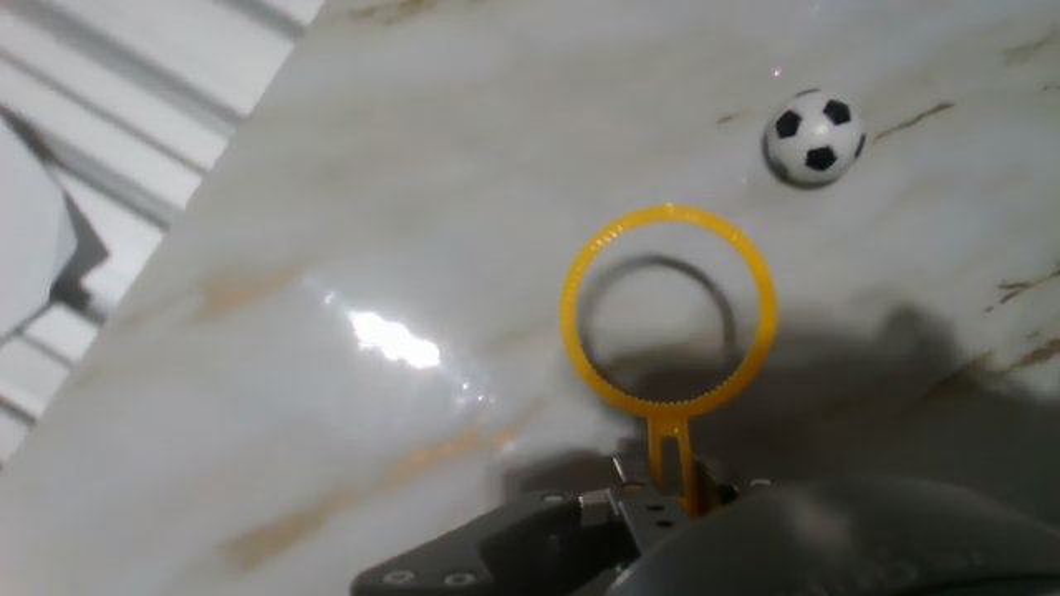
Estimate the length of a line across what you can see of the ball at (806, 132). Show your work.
True size ≈ 3.3 cm
Edge pixels: (782, 108), (845, 171)
Size in pixels = √((845 - 782)² + (171 - 108)²) = 89 px
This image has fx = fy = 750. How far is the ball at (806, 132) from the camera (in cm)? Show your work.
Depth = focal length × true size / size in pixels = 750 × 3.3 / 89 = 27.8 cm
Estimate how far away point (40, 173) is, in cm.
28.4
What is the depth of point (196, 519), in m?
0.28
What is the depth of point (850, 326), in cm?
30.2
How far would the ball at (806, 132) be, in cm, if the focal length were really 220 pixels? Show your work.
Depth = focal length × true size / size in pixels = 220 × 3.3 / 89 = 8.2 cm
